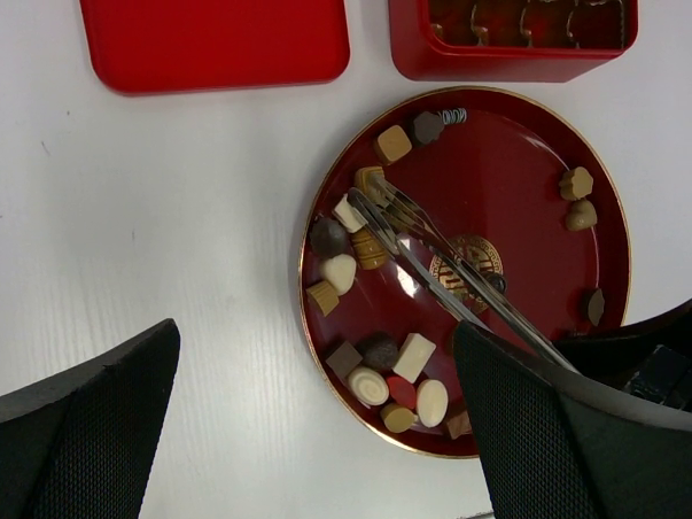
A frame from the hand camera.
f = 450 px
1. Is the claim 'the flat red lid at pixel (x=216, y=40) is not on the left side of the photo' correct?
no
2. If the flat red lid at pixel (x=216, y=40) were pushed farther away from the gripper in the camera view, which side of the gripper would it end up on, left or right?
left
